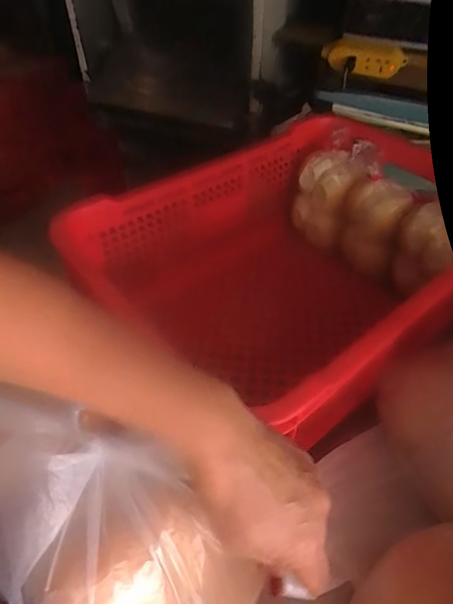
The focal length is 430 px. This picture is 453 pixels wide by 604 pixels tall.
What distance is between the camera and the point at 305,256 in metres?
0.731

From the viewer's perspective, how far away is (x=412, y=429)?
41.7 centimetres

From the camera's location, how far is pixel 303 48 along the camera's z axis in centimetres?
99.4

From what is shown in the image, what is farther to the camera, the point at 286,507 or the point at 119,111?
the point at 119,111

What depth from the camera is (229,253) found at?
714mm

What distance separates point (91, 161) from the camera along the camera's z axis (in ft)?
5.351

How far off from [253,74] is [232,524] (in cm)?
99.3

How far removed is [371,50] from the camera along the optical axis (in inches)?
34.26

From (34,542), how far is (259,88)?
1012mm

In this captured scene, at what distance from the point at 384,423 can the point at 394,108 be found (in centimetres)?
64.4

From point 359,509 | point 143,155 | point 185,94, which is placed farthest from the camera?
point 143,155

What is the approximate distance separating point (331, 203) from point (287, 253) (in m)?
0.111

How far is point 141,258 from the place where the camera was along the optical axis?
61.0cm

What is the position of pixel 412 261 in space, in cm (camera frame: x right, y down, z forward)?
(25.9, -5.7, 59.9)

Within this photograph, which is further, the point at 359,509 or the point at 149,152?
the point at 149,152

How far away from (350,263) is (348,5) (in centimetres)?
55.1

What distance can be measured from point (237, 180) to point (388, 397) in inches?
14.69

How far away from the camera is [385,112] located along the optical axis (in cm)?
82.6

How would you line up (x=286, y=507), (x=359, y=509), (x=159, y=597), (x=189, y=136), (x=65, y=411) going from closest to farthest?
(x=286, y=507), (x=159, y=597), (x=65, y=411), (x=359, y=509), (x=189, y=136)

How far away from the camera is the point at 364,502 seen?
385 millimetres

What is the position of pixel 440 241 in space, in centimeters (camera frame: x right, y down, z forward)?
(27.4, -7.7, 55.1)

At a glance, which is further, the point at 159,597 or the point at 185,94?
the point at 185,94

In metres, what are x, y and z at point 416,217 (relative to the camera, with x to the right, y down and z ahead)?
(0.252, -0.112, 0.570)
